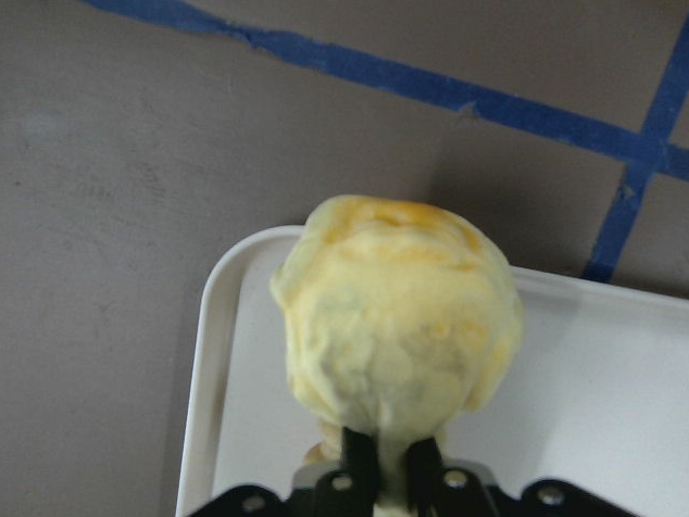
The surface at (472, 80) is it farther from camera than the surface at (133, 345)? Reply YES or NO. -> NO.
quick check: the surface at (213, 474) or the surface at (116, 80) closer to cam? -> surface at (116, 80)
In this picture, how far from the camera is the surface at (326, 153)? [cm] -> 17.5
